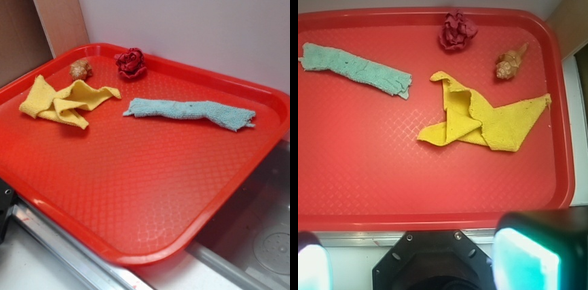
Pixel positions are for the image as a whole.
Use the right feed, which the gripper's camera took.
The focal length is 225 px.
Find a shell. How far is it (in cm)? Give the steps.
Position in the image: (510, 62)
Edge pixels: (500, 55), (520, 63)
Span in pixels = sqrt((520 - 500)^2 + (63 - 55)^2) = 22 px
True span ≈ 2.8 cm
Distance from the camera = focal length * true span / span in pixels = 225 * 2.8 / 22 = 28.6 cm
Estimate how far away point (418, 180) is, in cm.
29.1
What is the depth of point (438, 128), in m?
0.292
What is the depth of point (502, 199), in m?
0.291
